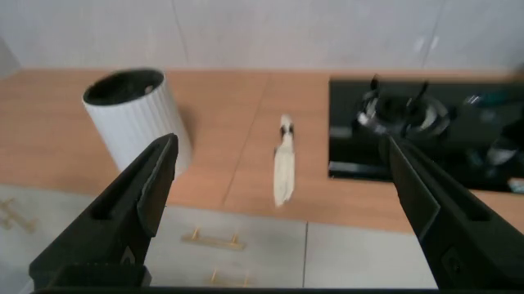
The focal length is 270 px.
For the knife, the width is 0.043 metres.
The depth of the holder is 0.451 metres.
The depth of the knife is 0.551 metres.
